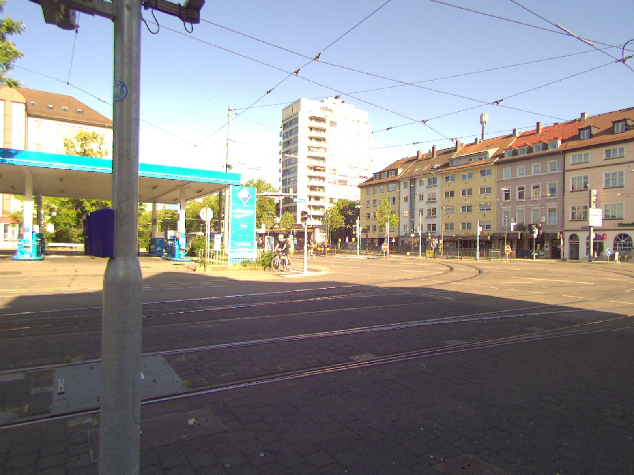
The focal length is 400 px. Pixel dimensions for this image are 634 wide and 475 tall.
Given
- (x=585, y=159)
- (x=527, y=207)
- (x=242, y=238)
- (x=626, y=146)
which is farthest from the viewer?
(x=527, y=207)

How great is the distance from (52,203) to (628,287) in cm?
5426

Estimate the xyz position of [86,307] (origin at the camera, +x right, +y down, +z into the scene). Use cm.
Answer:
(-438, 128, 735)

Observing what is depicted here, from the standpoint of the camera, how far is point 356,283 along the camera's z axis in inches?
499

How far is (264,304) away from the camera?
26.7 ft

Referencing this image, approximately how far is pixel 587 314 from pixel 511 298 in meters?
1.98

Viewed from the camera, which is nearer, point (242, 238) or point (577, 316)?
point (577, 316)

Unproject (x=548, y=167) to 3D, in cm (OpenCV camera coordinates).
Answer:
(3264, -948, 5827)

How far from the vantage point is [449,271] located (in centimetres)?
1875

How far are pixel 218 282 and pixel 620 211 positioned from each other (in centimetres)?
5571

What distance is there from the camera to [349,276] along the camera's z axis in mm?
15745

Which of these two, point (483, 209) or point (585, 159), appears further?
point (483, 209)

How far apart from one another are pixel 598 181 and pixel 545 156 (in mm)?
7820

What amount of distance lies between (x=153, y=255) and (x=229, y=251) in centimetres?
937

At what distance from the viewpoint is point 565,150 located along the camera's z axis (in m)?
56.4

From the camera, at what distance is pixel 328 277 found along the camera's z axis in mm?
15095

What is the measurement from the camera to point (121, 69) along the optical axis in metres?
1.52

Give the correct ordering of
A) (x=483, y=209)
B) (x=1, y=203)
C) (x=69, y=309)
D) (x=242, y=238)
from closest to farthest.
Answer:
(x=69, y=309) < (x=242, y=238) < (x=1, y=203) < (x=483, y=209)

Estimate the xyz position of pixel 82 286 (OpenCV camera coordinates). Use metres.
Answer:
(-7.00, 1.41, 11.54)

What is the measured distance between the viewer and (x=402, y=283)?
12970 millimetres

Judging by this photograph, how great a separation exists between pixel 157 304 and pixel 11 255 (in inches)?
695

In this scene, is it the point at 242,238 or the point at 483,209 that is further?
the point at 483,209

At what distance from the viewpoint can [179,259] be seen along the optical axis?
76.0 ft
